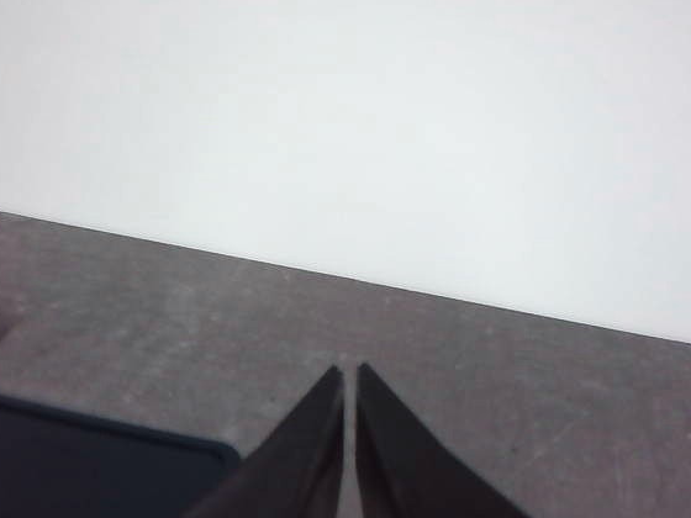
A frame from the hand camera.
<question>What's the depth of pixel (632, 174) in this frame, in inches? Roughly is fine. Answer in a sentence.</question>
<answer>The range from the camera to pixel (632, 174) is 26 in.</answer>
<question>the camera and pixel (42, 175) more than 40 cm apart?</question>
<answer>yes</answer>
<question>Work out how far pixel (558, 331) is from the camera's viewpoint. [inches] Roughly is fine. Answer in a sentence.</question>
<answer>Pixel (558, 331) lies at roughly 28 in from the camera.</answer>
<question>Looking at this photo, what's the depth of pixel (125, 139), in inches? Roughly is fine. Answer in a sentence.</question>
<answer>The estimated depth of pixel (125, 139) from the camera is 29 in.</answer>
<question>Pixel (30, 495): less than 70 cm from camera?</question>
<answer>yes</answer>
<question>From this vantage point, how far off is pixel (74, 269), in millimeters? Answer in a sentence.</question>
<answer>Pixel (74, 269) appears at a camera distance of 677 mm.</answer>
